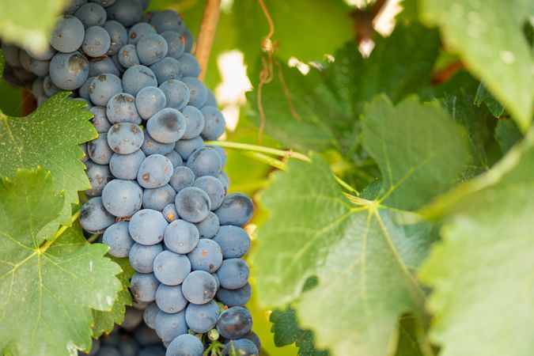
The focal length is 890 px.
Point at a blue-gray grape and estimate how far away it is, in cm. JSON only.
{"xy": [122, 198], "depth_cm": 31.6}
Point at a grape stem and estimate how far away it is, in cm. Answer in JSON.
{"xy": [260, 149], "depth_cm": 35.0}
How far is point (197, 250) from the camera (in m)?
0.317
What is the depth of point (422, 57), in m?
0.442
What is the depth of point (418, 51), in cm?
44.2
